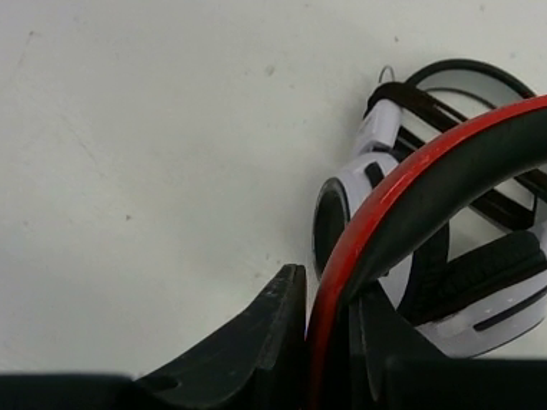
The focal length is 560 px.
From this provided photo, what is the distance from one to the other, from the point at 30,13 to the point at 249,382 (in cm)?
34.5

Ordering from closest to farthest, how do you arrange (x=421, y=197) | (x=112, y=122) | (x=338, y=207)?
(x=421, y=197), (x=338, y=207), (x=112, y=122)

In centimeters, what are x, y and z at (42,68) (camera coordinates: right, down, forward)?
(-13.6, -8.1, 35.3)

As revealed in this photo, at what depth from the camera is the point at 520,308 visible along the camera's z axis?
28.6 cm

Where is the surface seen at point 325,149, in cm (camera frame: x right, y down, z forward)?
(3.5, -3.7, 37.7)

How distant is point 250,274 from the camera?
35.6cm

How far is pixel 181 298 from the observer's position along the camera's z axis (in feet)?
1.14

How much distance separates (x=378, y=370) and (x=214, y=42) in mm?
329

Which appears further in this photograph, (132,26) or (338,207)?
(132,26)

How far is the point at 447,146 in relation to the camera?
12.2 cm

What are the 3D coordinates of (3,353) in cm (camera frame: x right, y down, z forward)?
(-14.7, 8.2, 32.7)

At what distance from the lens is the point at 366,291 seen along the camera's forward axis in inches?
4.65

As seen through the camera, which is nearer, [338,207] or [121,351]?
[338,207]

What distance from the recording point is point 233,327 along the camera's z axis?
0.10m

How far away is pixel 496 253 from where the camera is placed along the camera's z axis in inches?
11.38

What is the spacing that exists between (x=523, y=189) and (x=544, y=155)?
0.29 m

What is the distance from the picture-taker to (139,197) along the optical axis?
352 millimetres

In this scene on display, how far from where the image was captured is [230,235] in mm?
358

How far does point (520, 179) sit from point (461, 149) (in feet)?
0.78

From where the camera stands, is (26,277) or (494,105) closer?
(26,277)

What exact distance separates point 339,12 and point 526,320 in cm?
24.2

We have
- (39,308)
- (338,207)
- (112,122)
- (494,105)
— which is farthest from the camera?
(494,105)

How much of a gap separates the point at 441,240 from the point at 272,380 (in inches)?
8.45
